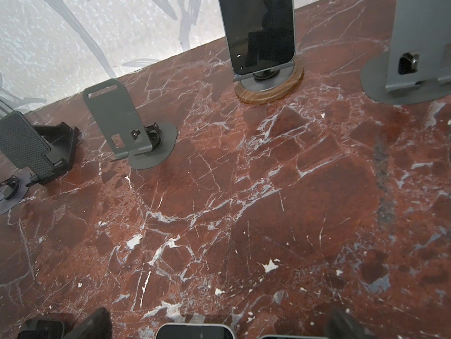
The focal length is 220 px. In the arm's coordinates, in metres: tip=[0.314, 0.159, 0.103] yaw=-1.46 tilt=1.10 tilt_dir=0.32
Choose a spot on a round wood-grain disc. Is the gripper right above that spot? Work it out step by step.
Round wood-grain disc: at (269, 96)
Where the gripper would land: (260, 332)
Offset right in the picture ≈ 0.044 m
Offset up in the picture ≈ 0.242 m
Picture right, in the arm's axes = (cos(yaw), sin(yaw)) = (cos(-1.46), sin(-1.46)) = (0.111, -0.994)
Picture up, in the arm's axes = (-sin(yaw), cos(yaw)) = (0.994, 0.111)
Move = offset right × picture right + offset up × picture up = 0.044 × (0.111, -0.994) + 0.242 × (0.994, 0.111) = (0.245, -0.017) m
Target = tip + move = (0.314, 0.159) + (0.245, -0.017) = (0.559, 0.142) m
Distance to move = √(0.245² + (-0.017)²) = 0.246 m
Lined up (within 0.02 m)? 0.246 ≥ 0.02, so no
